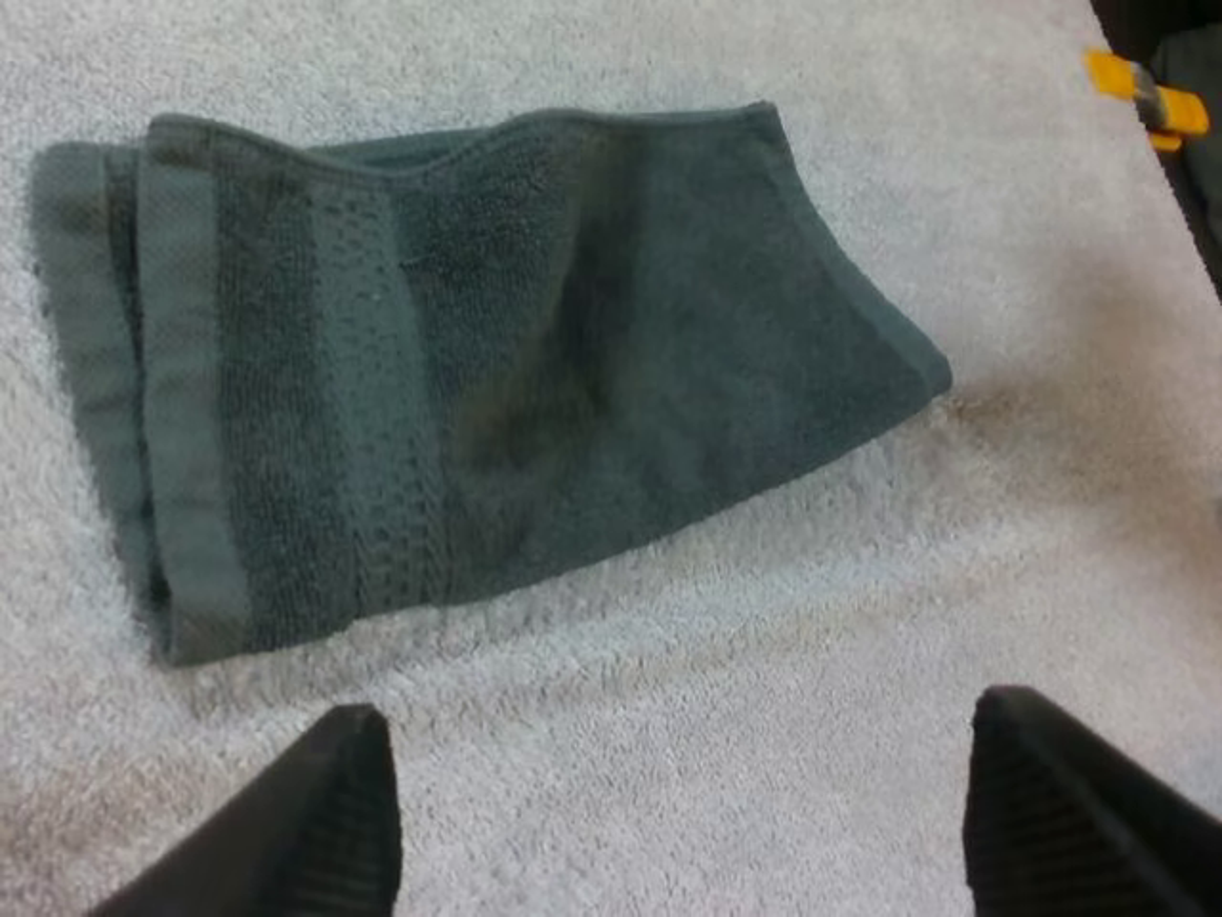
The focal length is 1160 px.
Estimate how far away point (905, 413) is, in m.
0.423
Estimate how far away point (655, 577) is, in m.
0.355
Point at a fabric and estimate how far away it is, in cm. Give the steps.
Location: (451, 367)
Opposite edges: (450, 134), (556, 574)
Size in the image = sqrt((556 - 450)^2 + (574 - 134)^2) = 453 px
Real size: about 13.8 cm
Depth = focal length * real size / size in the image = 1160 * 13.8 / 453 = 35.3 cm
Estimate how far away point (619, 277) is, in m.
0.378
